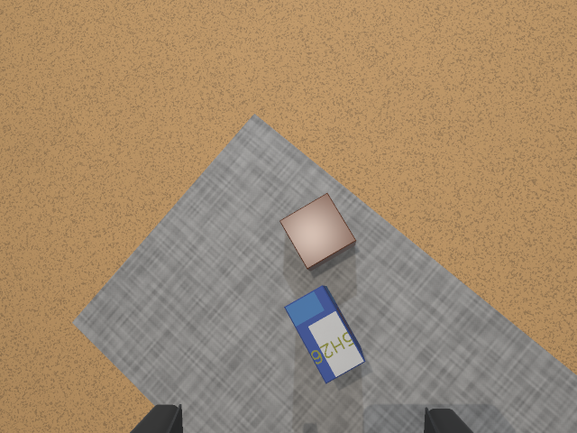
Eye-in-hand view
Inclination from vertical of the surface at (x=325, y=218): 90°
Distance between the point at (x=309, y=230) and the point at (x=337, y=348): 103 mm
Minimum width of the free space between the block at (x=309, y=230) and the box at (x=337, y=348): 18 mm
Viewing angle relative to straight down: 10°
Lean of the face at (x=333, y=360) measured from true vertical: 90°
